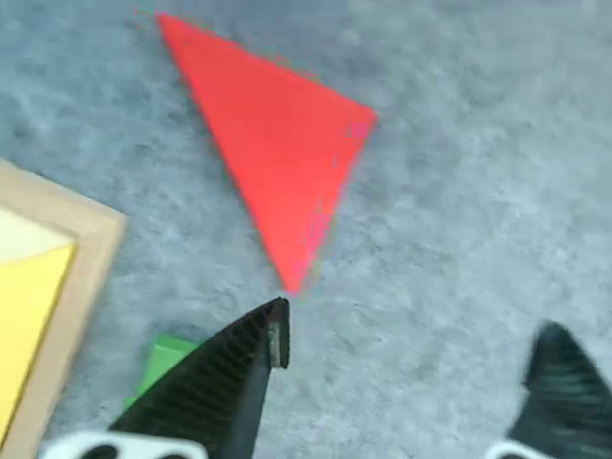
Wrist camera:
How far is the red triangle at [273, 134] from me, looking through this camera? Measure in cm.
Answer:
about 14.4 centimetres
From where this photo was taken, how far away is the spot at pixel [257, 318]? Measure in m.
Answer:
about 0.111 metres
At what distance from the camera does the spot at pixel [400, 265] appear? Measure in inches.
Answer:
about 6.3 inches
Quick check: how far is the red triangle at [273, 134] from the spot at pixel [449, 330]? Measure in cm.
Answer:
about 10.0 centimetres
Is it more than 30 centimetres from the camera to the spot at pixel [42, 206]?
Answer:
no
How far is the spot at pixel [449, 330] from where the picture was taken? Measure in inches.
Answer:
about 6.6 inches
